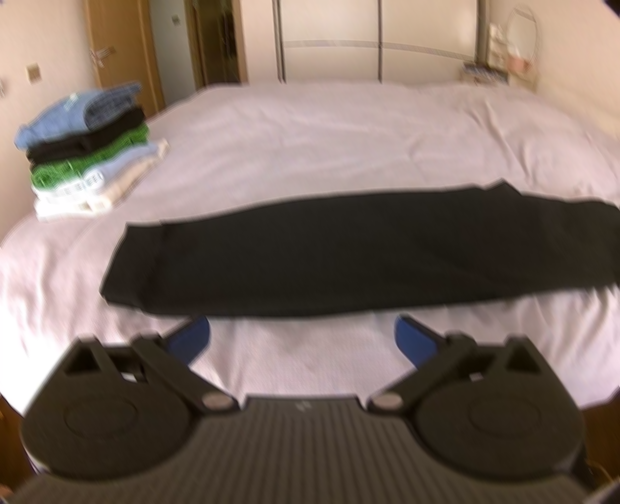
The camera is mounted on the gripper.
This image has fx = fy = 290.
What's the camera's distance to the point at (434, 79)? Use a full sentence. The point at (434, 79) is at a depth of 208.1 cm.
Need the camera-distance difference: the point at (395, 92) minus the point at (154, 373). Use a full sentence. Taking the point at (154, 373) as the reference, the point at (395, 92) is farther away by 101.4 cm.
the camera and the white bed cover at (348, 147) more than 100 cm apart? No
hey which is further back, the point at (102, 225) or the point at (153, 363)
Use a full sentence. Of the point at (102, 225) and the point at (153, 363), the camera is farther from the point at (102, 225).
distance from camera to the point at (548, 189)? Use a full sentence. Relative to the camera, the point at (548, 189) sits at a depth of 48.7 cm.
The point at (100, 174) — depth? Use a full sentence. The camera sees the point at (100, 174) at a depth of 42.7 cm.
